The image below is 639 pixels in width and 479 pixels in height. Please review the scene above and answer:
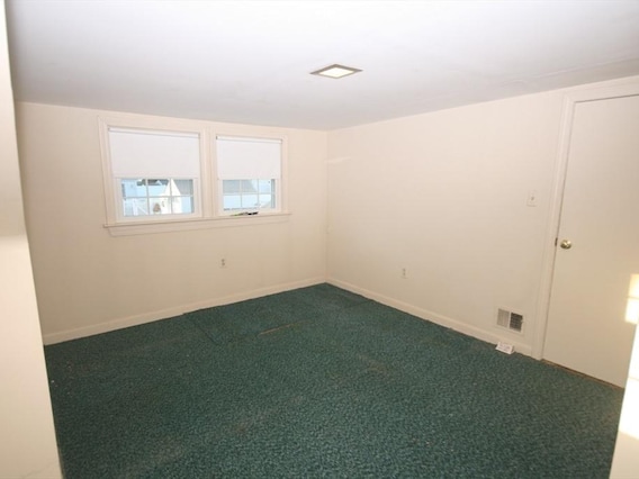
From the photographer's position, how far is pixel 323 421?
2230mm

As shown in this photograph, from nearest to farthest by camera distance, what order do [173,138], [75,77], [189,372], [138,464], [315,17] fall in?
[315,17] < [138,464] < [75,77] < [189,372] < [173,138]

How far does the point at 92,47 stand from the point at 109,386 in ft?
7.34

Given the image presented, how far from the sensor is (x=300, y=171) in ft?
15.3

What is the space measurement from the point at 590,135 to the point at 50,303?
15.4 ft

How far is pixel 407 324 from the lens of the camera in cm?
367

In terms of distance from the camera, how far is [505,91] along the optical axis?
2.70 meters

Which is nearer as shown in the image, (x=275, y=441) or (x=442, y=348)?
(x=275, y=441)

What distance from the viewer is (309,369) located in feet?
9.28

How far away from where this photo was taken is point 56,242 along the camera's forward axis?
10.6ft

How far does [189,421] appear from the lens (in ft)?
7.33

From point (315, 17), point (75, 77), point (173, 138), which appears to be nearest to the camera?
point (315, 17)

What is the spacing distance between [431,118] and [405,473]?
3020 millimetres

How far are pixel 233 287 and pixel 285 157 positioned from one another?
175cm

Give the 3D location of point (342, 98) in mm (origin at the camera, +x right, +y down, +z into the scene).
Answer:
(191, -1160, 2892)

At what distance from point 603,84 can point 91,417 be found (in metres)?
4.09

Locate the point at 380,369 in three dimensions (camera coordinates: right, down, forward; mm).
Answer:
(493, 1042, 2818)

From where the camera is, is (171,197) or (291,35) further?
(171,197)

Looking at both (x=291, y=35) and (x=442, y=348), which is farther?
(x=442, y=348)

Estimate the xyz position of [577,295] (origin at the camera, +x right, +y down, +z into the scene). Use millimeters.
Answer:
(2005, 433, 2708)

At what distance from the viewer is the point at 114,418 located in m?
2.26

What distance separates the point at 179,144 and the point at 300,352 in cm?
249

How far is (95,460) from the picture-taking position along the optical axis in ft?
6.35
